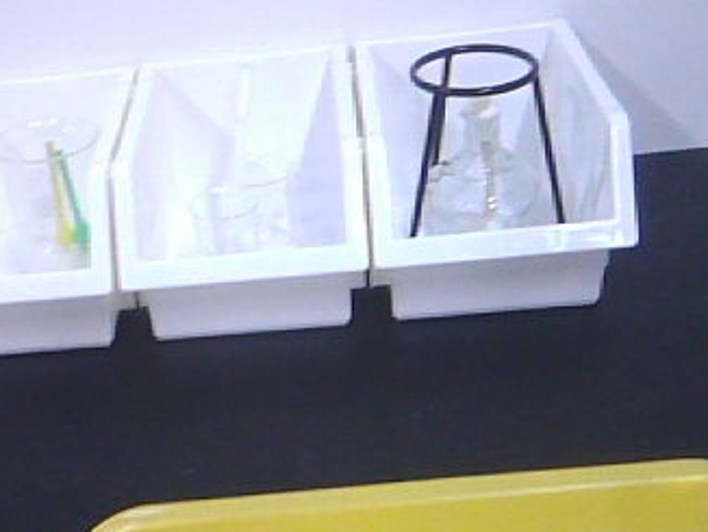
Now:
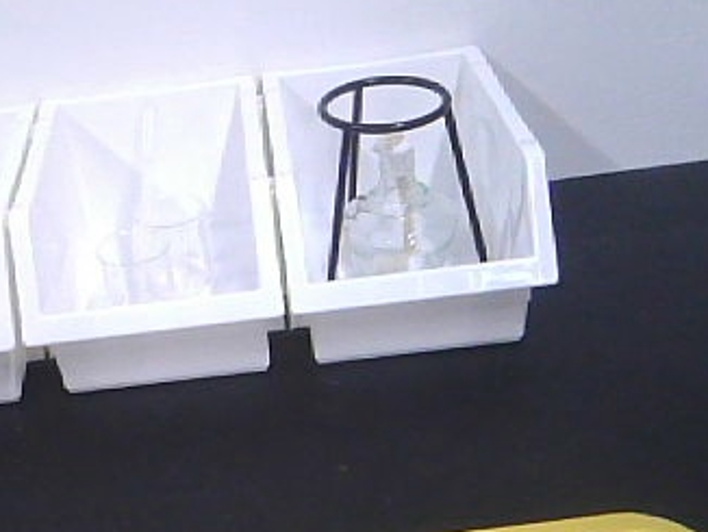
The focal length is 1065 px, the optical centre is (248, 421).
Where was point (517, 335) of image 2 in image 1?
[593, 298]
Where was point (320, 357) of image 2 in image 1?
[399, 314]
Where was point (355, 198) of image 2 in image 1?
[438, 163]
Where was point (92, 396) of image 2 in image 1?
[180, 343]
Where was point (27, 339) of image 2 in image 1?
[123, 283]
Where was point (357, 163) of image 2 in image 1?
[443, 128]
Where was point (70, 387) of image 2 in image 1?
[159, 334]
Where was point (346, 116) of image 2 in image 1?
[436, 80]
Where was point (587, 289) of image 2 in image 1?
[664, 257]
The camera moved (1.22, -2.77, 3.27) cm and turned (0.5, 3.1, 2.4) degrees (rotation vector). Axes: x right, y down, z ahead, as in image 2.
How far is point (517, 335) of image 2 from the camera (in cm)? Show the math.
Same point in image 1: (593, 298)
Lens distortion: small
With the camera's turn undone = (593, 298) rotated by (-0.5, -3.1, -2.4) degrees = (525, 296)
Shift in y = 296 - 335 = -39 px
Pixels from centre = 296 - 421 = -125 px
Depth = (focal length * move down - pixels from centre * move ahead) / shift = (1065 * (-2.77) - (-125) * 3.27) / (-39) = (-2950.05 - (-408.75)) / (-39) = -2541.3 / (-39) = 65.2 cm
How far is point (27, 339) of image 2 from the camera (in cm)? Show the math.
Same point in image 1: (123, 283)
Lens distortion: small
With the camera's turn undone = (123, 283) rotated by (-0.5, -3.1, -2.4) degrees = (59, 298)
Shift in y = 298 - 339 = -41 px
Pixels from centre = 298 - 421 = -123 px
Depth = (focal length * move down - pixels from centre * move ahead) / shift = (1065 * (-2.77) - (-123) * 3.27) / (-41) = (-2950.05 - (-402.21)) / (-41) = -2547.84 / (-41) = 62.1 cm
